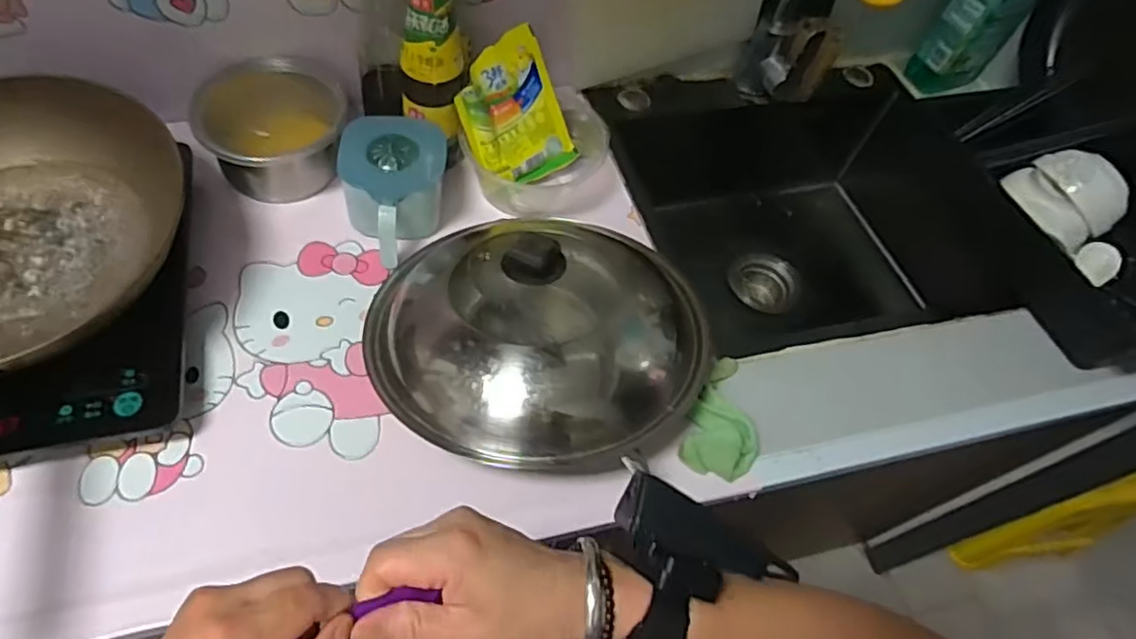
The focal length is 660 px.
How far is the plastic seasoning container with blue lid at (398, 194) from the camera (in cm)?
71.5
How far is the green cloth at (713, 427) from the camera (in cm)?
62.5
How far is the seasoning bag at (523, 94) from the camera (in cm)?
74.5
